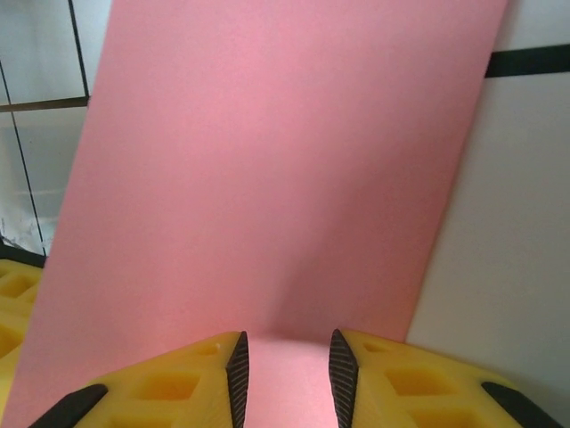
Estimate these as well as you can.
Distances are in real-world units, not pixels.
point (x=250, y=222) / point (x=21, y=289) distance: 7.5 centimeters
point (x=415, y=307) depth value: 7.7 centimeters
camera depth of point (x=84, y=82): 14.3 centimeters
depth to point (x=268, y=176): 9.3 centimeters
